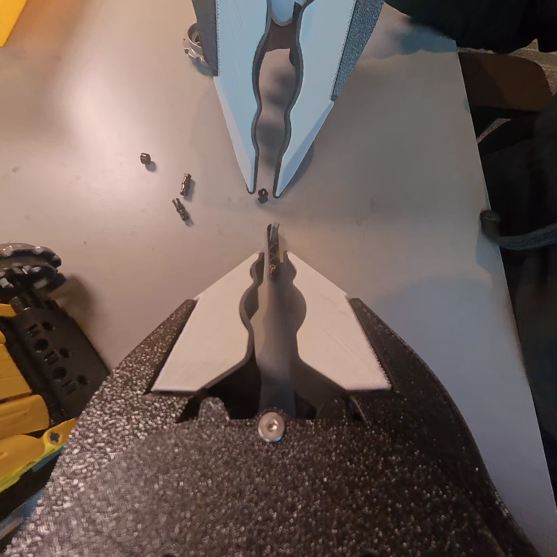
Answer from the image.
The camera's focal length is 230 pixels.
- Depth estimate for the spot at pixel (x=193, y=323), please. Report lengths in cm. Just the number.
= 8.4
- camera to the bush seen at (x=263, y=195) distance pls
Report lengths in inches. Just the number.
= 6.6
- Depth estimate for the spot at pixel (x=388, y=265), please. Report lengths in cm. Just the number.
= 17.4
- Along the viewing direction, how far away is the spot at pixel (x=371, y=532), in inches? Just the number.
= 1.5
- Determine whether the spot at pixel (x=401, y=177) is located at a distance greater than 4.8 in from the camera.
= Yep.
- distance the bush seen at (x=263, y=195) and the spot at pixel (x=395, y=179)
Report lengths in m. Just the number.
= 0.112
